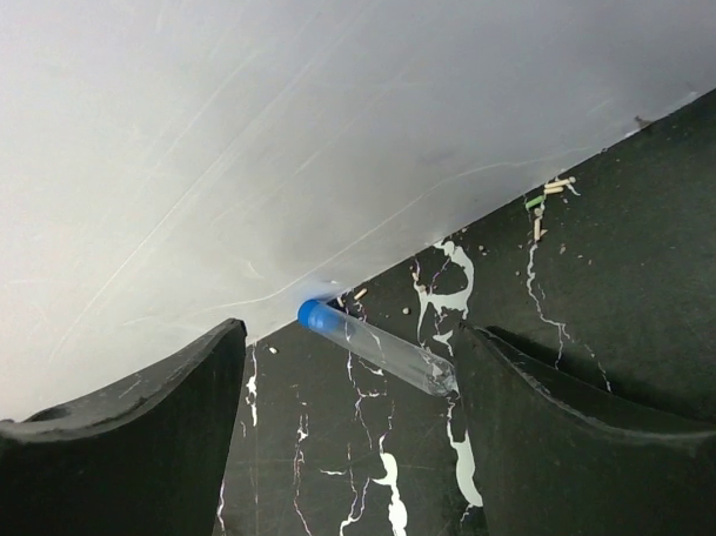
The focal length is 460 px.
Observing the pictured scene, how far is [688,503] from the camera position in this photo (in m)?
0.050

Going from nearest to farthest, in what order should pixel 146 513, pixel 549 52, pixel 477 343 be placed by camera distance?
pixel 146 513, pixel 549 52, pixel 477 343

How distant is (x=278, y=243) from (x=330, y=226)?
0.021m

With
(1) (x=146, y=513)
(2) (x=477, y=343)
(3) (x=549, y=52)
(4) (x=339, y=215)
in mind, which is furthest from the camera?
(4) (x=339, y=215)

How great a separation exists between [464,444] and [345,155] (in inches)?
3.75

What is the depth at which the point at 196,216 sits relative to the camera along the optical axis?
0.140 metres

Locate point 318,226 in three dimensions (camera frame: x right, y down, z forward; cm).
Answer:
(-1.3, -1.4, 15.3)

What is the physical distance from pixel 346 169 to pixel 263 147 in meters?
0.024

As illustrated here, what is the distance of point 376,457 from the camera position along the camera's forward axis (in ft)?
0.556

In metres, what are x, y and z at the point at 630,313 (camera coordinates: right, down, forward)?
(0.069, 0.012, 0.116)

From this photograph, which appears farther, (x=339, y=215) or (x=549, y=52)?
(x=339, y=215)

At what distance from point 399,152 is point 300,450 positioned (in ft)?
0.470

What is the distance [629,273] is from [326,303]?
127 mm

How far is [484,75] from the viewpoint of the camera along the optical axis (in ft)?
0.338

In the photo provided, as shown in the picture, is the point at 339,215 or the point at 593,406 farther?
the point at 339,215

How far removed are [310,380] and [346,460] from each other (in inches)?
1.62

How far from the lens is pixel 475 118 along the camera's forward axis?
11.5 centimetres

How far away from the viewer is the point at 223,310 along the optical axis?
20.9cm

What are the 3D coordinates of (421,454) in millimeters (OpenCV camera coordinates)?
(22, 63, 155)

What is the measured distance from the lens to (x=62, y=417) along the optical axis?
74 millimetres

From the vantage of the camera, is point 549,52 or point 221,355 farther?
point 221,355

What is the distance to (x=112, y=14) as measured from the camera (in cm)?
8.1

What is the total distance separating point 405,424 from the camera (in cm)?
16.3
